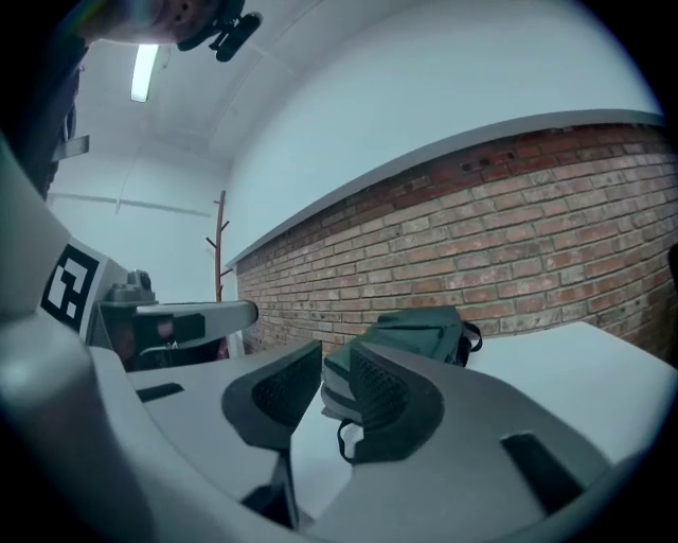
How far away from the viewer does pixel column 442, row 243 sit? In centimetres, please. About 53.1 centimetres
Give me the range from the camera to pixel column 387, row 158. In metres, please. About 0.530 metres
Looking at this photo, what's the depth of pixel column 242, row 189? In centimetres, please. About 153.5 centimetres
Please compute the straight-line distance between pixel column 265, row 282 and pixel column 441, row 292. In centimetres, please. About 130.0 centimetres
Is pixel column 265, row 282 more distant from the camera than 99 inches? No
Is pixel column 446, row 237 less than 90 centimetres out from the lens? Yes
